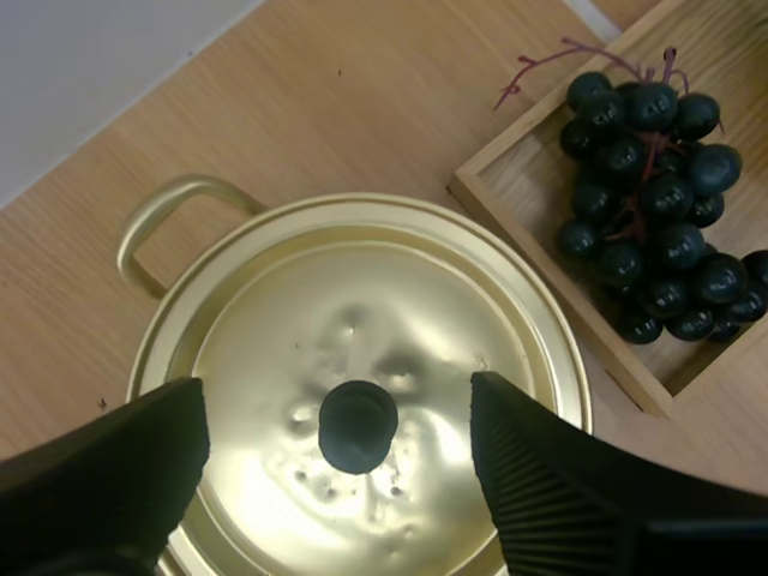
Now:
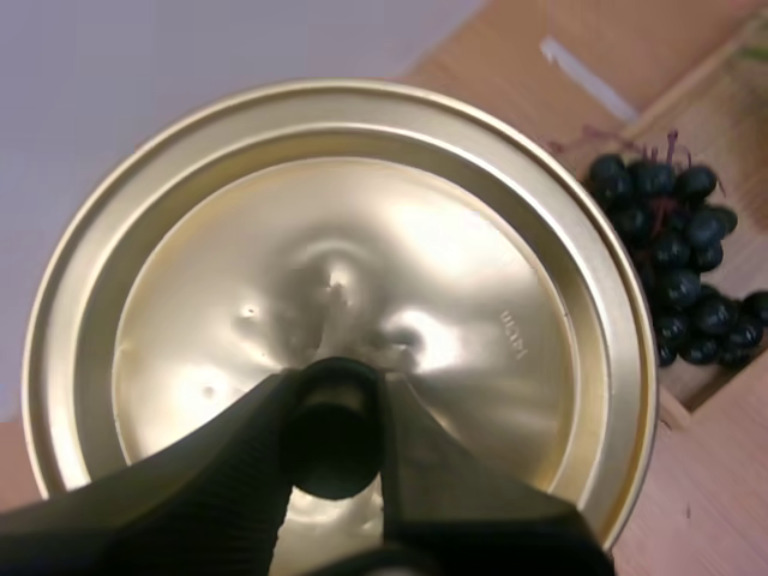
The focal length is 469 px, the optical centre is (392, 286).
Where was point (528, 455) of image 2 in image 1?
hidden
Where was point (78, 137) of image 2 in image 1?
out of view
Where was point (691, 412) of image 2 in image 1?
[674, 396]
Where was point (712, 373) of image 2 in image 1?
[693, 348]
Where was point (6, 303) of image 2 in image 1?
out of view
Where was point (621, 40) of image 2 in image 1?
out of view
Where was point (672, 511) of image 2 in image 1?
hidden
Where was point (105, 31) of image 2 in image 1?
out of view
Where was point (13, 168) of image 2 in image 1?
out of view
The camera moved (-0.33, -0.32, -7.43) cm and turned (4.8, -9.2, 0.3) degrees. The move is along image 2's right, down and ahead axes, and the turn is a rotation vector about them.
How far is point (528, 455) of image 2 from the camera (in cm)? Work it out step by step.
Match in image 1: hidden, so can't triangulate
Depth ≈ 15.4 cm
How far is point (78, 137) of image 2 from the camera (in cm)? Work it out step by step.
Match in image 1: out of view, so can't triangulate
Depth ≈ 38.7 cm
